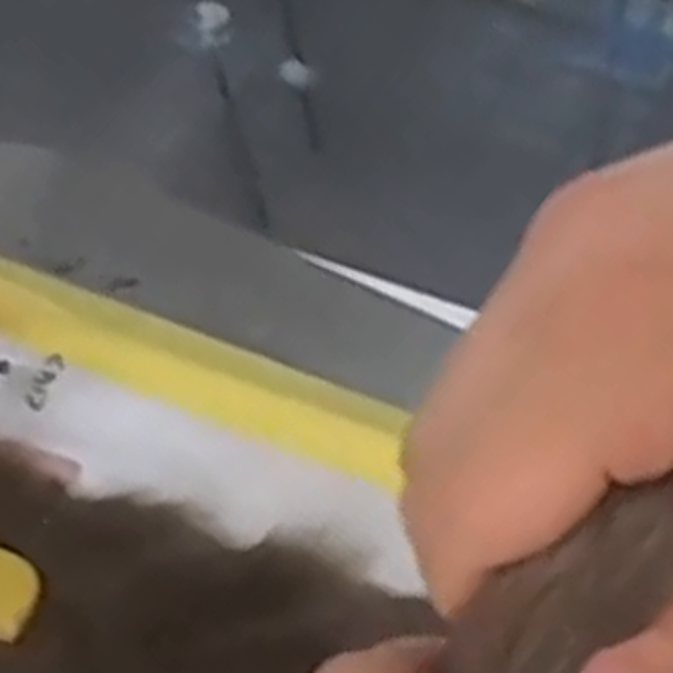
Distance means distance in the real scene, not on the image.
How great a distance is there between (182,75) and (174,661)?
206 mm

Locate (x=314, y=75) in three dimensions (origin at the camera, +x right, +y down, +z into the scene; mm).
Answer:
(-7, -86, 450)

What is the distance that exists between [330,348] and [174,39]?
0.14 m

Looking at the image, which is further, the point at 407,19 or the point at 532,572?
the point at 407,19

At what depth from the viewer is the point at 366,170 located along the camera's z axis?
1.410ft

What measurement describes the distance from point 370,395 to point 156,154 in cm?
11.5

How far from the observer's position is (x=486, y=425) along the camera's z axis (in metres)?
0.20

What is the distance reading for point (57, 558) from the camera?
0.37m

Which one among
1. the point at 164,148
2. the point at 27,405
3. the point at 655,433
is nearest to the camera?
the point at 655,433

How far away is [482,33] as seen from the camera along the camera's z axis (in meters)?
0.45

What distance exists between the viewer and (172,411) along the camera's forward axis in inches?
15.45

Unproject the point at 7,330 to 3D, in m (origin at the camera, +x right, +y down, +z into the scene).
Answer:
(-0.100, -0.001, 0.416)

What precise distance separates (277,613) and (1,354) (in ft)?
0.42

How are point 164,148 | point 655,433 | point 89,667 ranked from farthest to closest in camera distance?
point 164,148
point 89,667
point 655,433

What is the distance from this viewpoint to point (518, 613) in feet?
0.68

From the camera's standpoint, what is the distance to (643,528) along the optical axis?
0.20 metres

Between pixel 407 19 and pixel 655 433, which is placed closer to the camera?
pixel 655 433

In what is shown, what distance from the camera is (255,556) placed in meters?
0.35

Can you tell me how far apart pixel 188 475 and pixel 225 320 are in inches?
2.04

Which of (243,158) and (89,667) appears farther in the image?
(243,158)

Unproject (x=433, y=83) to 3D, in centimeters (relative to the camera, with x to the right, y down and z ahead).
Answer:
(3.3, -8.4, 44.7)

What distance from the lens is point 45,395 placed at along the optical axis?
40.3 centimetres

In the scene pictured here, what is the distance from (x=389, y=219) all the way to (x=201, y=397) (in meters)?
0.08
